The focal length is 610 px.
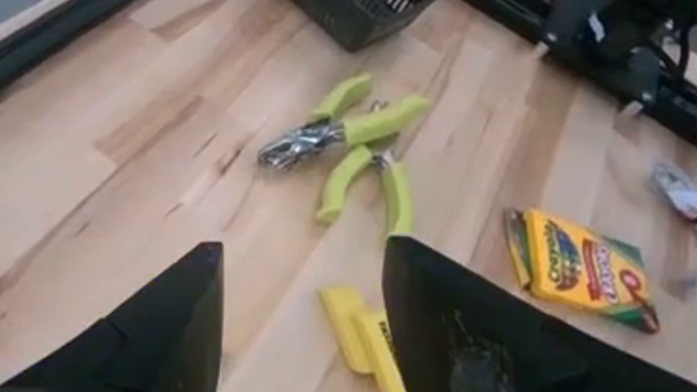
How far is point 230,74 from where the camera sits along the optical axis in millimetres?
461

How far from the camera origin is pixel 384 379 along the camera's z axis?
0.355 m

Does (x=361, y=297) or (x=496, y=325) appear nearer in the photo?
(x=496, y=325)

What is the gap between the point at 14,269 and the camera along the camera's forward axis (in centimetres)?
31.2

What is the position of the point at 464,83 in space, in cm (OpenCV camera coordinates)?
(10.4, -10.4, 57.4)

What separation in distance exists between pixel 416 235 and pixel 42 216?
25.1cm

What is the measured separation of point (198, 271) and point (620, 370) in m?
0.054

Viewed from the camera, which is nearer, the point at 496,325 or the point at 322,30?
the point at 496,325

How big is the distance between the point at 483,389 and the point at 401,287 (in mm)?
26

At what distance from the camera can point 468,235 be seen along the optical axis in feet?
1.534

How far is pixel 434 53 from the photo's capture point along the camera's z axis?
0.584 meters

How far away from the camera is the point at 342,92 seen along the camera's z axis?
468mm

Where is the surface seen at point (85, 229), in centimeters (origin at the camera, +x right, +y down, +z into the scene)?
(-15.5, 2.0, 34.3)

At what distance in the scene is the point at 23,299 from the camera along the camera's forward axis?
0.307 meters

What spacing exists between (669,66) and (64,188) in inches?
23.06

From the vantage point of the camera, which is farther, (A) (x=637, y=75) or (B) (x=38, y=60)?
(A) (x=637, y=75)

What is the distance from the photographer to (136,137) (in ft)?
1.288

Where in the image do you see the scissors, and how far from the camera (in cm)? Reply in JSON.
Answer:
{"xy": [350, 141], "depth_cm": 43.9}
